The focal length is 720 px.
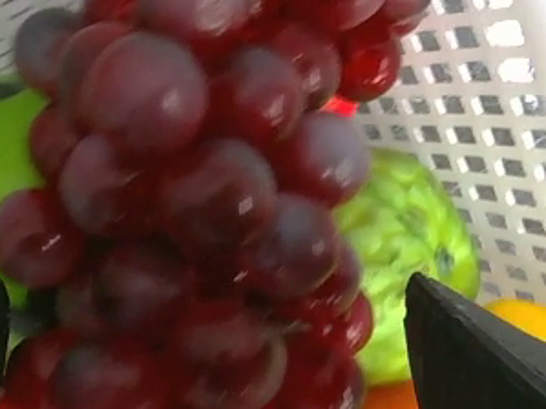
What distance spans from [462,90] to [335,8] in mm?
70

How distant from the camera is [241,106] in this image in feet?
0.41

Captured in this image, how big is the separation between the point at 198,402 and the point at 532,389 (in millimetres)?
62

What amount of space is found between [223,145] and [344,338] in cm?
5.8

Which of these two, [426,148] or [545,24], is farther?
[426,148]

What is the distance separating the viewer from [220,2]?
0.12 m

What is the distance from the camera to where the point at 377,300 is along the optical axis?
0.652 feet

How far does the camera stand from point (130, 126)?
119 mm

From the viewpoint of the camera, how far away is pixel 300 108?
13.7 cm

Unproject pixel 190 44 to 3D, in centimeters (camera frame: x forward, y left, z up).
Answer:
(12.5, 1.5, 2.8)

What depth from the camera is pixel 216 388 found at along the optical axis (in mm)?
130

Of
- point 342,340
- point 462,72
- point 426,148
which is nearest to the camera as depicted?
point 342,340

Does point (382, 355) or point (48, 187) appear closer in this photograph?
point (48, 187)

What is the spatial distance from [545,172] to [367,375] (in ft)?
0.24

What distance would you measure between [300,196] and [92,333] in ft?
0.16

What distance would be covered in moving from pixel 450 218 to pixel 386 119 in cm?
4.4

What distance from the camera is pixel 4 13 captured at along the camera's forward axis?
0.15m

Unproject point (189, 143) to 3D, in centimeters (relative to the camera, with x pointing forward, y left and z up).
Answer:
(12.4, 1.5, 1.1)

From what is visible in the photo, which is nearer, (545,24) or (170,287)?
(170,287)

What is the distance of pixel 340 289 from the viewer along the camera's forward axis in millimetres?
151

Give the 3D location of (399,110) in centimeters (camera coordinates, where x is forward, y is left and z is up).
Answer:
(23.3, -4.0, 3.0)

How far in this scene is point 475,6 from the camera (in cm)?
18.5

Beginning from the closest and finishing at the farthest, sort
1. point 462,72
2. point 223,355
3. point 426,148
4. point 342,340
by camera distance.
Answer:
point 223,355
point 342,340
point 462,72
point 426,148
